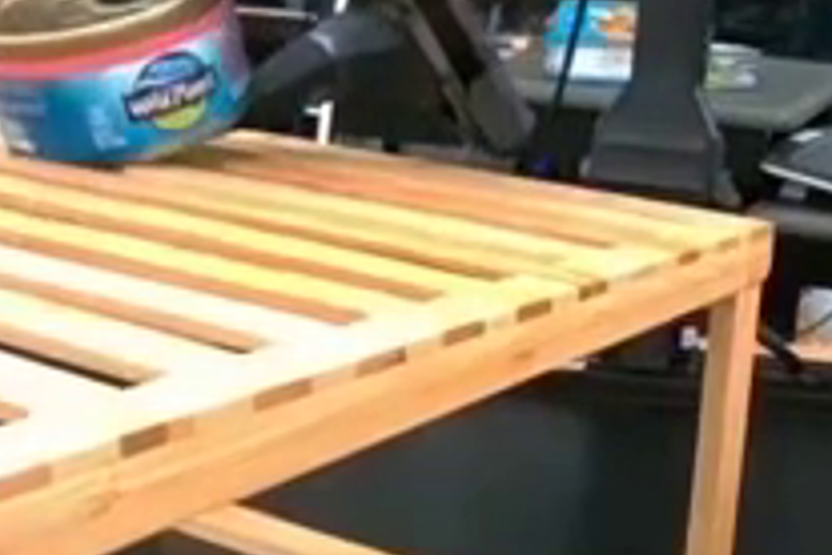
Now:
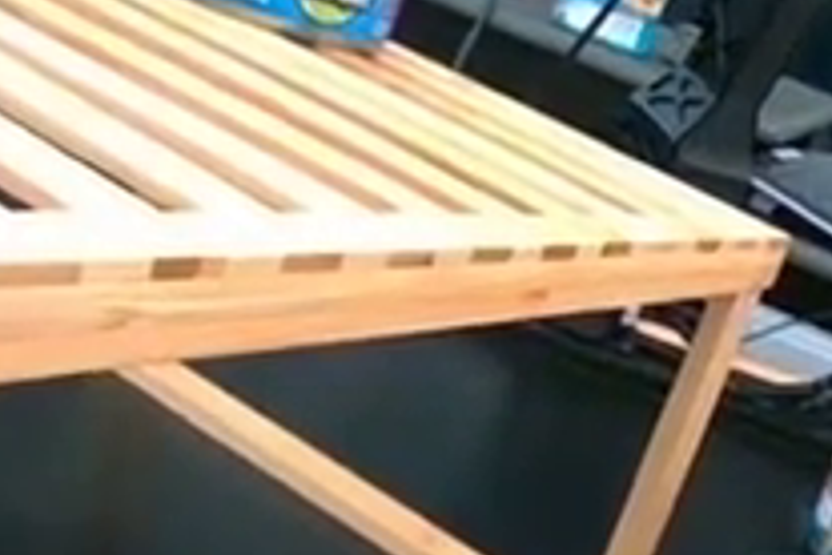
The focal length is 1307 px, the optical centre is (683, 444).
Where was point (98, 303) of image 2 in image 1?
[76, 496]
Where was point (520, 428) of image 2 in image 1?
[601, 473]
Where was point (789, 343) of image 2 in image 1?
out of view
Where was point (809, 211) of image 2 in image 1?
out of view
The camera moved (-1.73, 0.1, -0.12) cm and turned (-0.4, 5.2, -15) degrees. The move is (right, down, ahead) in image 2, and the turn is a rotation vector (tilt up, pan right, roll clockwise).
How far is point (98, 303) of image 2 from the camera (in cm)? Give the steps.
Same point in image 1: (76, 496)
Lens distortion: small
Without the rotation = (76, 496) rotated by (0.4, -5.2, 15) degrees = (-65, 307)
Disparity in x = -65 - 98 = -163 px
Pixels from centre = -65 - 683 = -748 px
Depth = (focal length * move right - pixels from centre * move ahead) / disparity = (1307 * (-1.73) - (-748) * (-0.12)) / (-163) = (-2261.11 - 89.76) / (-163) = -2350.87 / (-163) = 14.4 cm
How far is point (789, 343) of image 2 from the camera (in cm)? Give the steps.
Same point in image 1: out of view, so can't triangulate
Estimated depth ~ 85.6 cm
